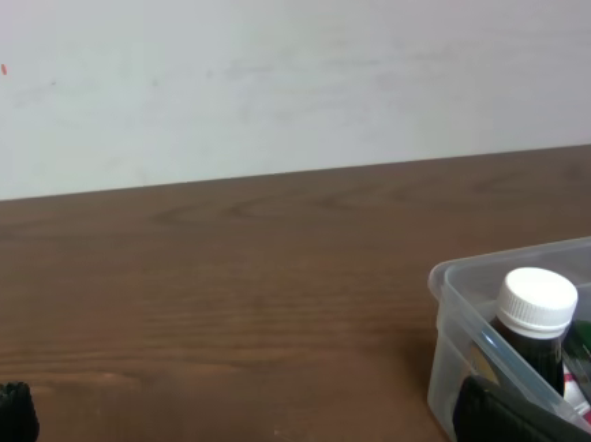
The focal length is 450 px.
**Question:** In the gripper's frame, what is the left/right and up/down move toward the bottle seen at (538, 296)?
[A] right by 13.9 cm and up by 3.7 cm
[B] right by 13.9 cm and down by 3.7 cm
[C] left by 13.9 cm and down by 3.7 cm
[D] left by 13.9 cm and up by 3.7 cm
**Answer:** [B] right by 13.9 cm and down by 3.7 cm

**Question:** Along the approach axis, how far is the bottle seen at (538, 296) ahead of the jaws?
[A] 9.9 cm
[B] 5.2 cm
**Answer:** [A] 9.9 cm

